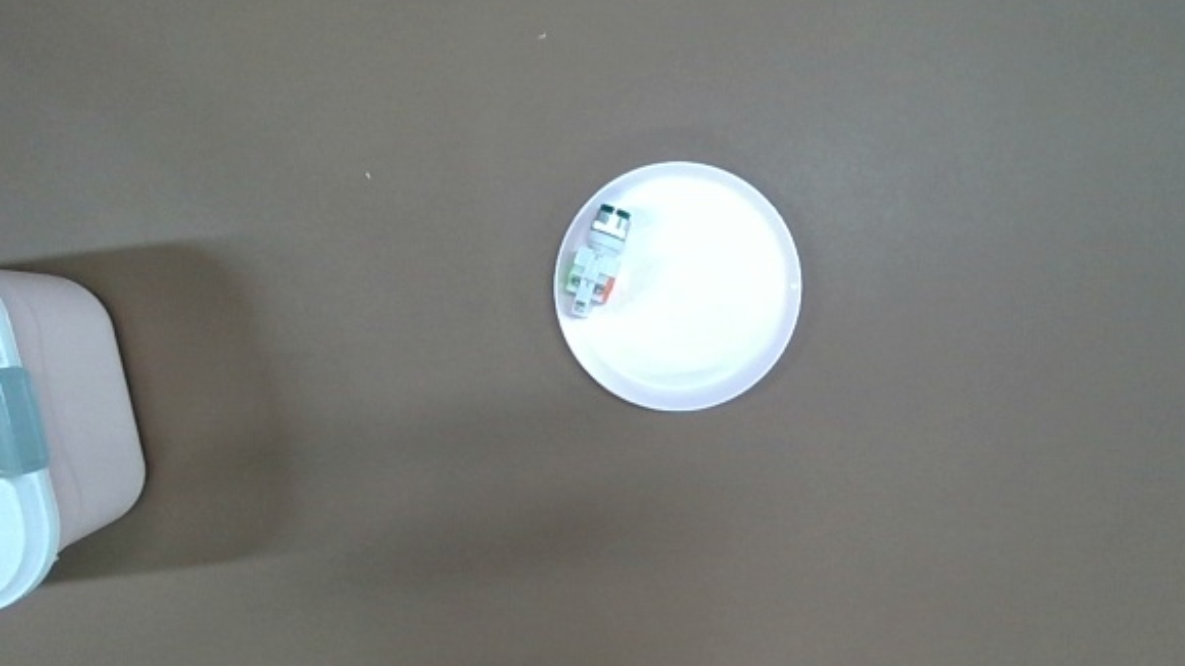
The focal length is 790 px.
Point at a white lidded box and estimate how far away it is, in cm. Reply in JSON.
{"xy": [52, 425], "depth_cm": 50.6}
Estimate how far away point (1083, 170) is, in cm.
58.8
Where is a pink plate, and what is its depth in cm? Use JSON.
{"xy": [707, 321], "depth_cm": 60.6}
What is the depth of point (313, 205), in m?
0.601
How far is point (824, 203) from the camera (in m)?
0.595
